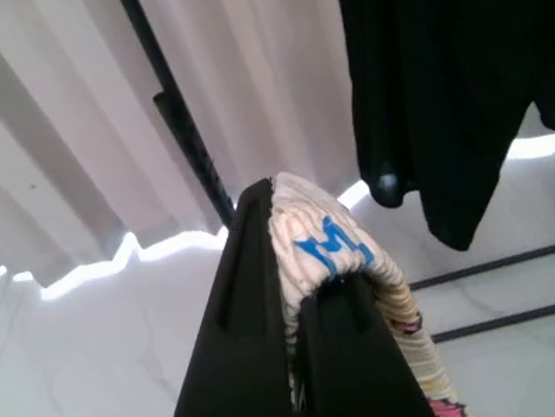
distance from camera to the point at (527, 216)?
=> 1124 millimetres.
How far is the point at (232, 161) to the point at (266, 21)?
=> 406 millimetres.
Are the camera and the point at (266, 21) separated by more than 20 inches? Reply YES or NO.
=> YES.
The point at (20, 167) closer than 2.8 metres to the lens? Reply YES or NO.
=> YES.
